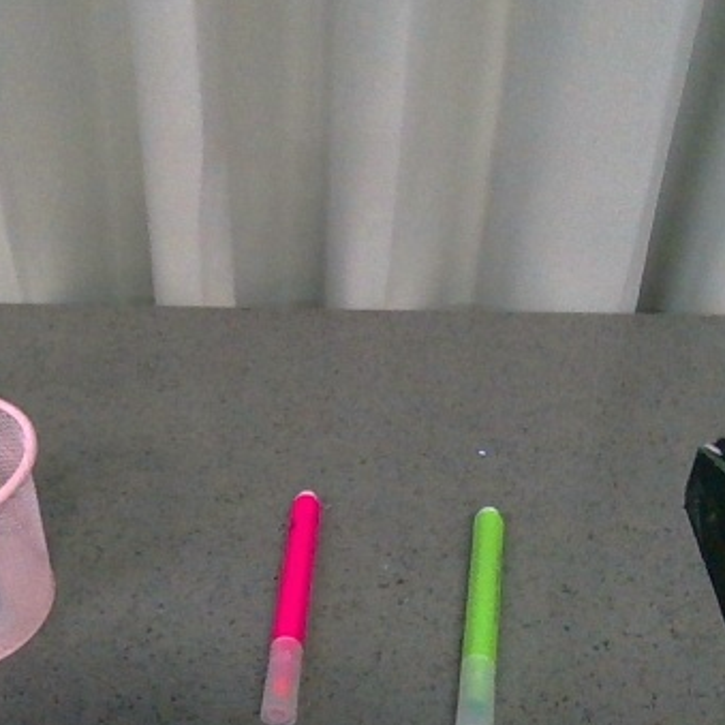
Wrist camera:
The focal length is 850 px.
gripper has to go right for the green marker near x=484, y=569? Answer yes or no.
Yes
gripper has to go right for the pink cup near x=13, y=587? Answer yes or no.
No
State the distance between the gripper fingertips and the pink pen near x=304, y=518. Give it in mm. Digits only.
364
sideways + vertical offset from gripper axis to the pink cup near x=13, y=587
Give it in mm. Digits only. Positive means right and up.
[-114, -236]
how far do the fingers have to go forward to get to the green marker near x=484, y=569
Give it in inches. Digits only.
8.4
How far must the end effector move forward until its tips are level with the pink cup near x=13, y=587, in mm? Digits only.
177
